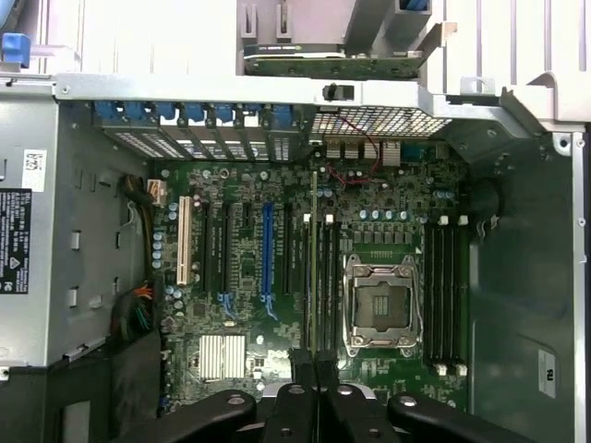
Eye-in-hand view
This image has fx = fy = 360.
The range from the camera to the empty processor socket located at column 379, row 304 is 366 mm.
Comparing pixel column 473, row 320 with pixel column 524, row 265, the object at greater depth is pixel column 473, row 320.
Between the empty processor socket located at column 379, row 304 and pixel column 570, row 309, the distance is 167 mm.
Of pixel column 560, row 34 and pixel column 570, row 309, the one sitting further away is pixel column 560, row 34.
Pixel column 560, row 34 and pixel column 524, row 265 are 304 mm apart.
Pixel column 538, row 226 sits 263 mm from the camera.
